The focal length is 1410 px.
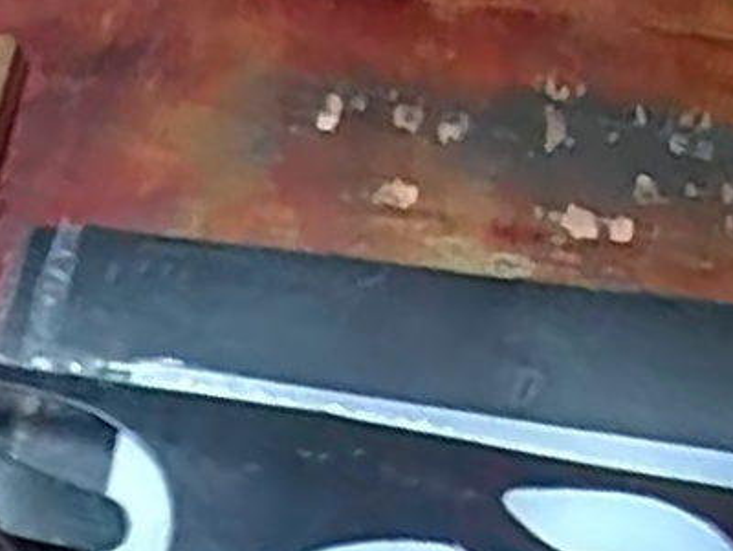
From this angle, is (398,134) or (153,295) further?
(398,134)

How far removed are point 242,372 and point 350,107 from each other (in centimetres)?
17.1

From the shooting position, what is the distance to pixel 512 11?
0.720 metres

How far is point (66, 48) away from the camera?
69.2 centimetres

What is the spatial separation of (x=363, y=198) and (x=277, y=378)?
0.130 meters

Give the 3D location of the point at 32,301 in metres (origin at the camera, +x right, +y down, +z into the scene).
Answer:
(-0.147, 0.011, 0.609)

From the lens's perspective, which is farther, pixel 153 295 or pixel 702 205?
pixel 702 205

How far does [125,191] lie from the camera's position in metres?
0.646

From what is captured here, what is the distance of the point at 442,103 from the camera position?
687 mm

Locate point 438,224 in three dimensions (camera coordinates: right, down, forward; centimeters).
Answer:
(3.3, -2.4, 65.5)

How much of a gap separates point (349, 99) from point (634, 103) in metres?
0.141

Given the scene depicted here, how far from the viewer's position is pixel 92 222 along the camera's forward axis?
2.073 feet

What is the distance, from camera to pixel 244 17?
713mm

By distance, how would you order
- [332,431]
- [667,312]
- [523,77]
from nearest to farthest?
[332,431], [667,312], [523,77]

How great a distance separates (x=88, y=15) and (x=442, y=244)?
0.218m

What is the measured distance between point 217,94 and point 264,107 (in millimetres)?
25

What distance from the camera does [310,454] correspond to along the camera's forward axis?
551 millimetres

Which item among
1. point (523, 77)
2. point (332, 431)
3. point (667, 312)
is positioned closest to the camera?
point (332, 431)

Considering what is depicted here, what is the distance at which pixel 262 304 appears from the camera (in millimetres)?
607

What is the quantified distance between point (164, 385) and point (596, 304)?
0.646 feet

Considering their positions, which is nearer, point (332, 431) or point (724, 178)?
point (332, 431)

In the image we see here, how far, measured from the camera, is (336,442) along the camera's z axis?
1.828ft

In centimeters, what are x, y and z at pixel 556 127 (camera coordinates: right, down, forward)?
(9.1, -7.2, 68.8)
